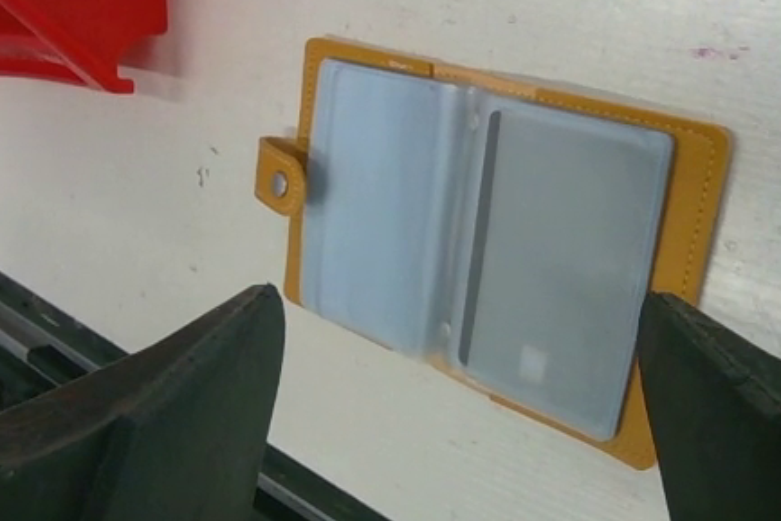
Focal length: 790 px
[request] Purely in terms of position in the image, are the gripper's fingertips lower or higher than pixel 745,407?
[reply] Higher.
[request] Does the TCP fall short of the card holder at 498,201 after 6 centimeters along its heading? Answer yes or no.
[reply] Yes.
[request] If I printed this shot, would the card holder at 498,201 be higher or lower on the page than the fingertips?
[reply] Higher.
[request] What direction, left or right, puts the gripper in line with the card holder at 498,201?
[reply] right
